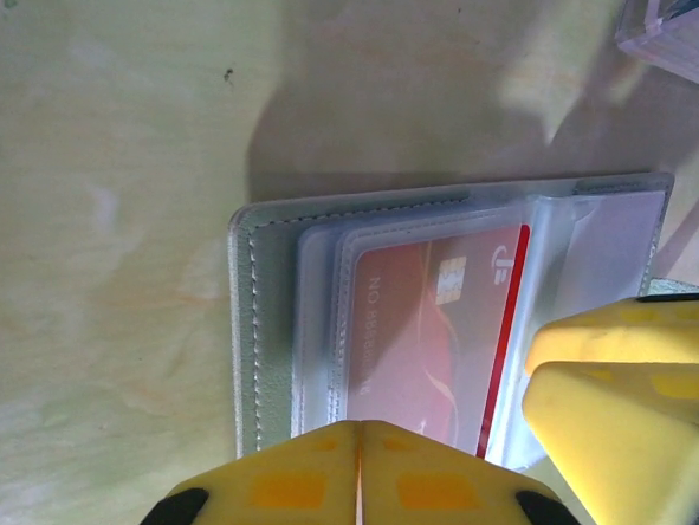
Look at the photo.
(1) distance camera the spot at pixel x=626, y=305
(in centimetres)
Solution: Around 13.0 cm.
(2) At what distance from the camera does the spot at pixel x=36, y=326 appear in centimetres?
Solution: Roughly 7.1 cm.
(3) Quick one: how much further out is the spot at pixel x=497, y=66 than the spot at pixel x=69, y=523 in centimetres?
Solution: About 2.2 cm.
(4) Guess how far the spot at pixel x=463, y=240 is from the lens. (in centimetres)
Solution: 10.3 cm, roughly.
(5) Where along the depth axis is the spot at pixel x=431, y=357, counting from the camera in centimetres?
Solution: The depth is 10.9 cm.
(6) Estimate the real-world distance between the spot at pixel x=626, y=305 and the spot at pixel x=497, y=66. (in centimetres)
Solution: I'd say 7.6 cm.
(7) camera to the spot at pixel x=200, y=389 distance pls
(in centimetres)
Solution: Its depth is about 9.0 cm.
